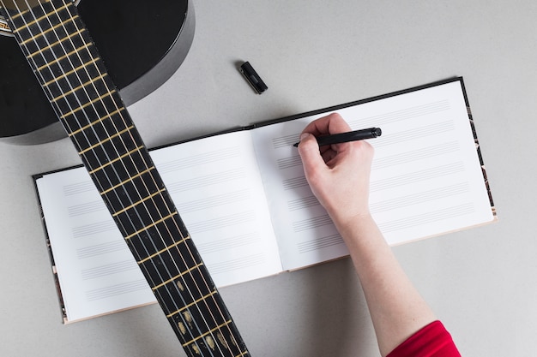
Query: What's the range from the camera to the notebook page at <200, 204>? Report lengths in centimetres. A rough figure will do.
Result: Around 76cm.
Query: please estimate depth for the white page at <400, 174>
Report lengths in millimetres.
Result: Around 765mm.
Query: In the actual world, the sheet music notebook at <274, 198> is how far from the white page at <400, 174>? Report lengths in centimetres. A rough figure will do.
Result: Around 16cm.
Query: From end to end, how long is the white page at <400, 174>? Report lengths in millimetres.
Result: Around 274mm.
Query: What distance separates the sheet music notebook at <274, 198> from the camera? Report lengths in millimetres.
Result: Around 761mm.
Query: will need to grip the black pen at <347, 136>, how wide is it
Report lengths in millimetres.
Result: Around 11mm.
